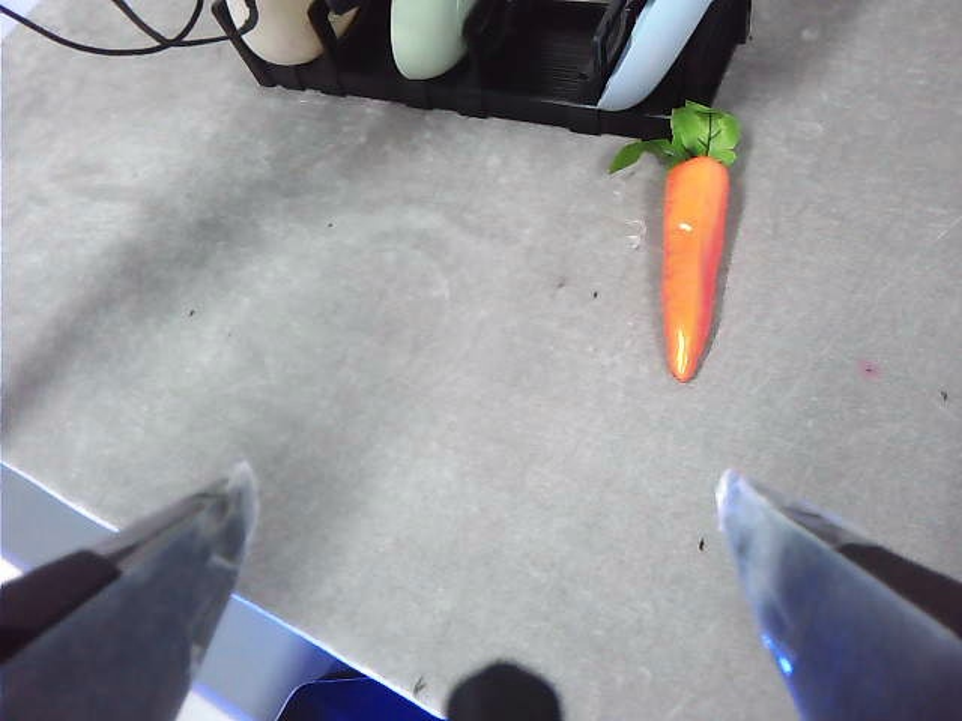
**Along the direction of approach, how far does the carrot @ (695, 263) lie ahead of the tips, in inches?**
About 10.5 inches

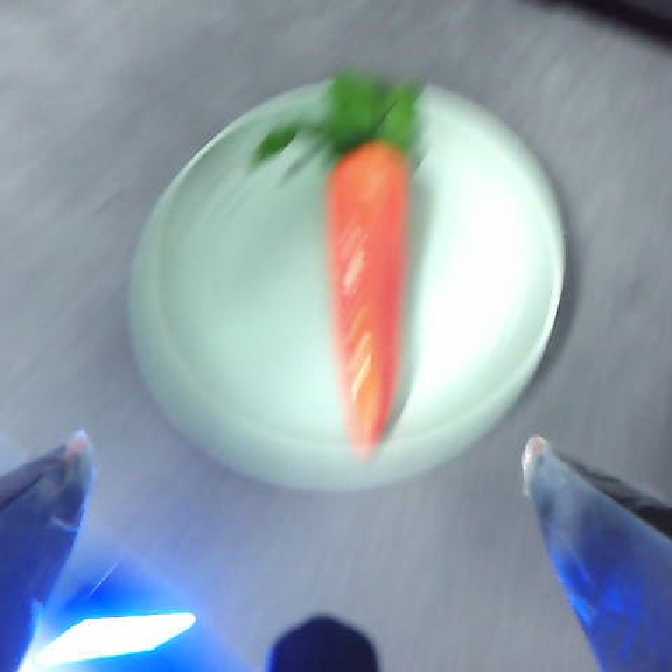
**Along the direction of approach, how far does the plate @ (220, 352) lie ahead of the tips, in inches?**
About 7.0 inches

